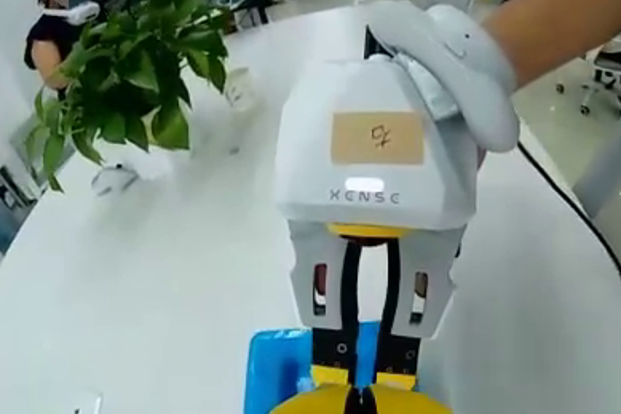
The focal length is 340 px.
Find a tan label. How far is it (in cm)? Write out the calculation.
Position in the image: (363, 136)
Opposite edges: (332, 138), (422, 138)
Size in the image = 422 - 332 = 90 px
Actual size ~ 2.5 cm
Distance = focal length * actual size / size in the image = 340 * 2.5 / 90 = 9.4 cm
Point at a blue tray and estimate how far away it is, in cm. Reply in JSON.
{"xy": [278, 352], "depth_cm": 25.8}
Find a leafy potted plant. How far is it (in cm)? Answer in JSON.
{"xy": [125, 95], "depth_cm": 36.1}
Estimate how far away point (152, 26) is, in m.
0.353
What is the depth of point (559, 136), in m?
1.631
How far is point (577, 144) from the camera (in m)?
1.569
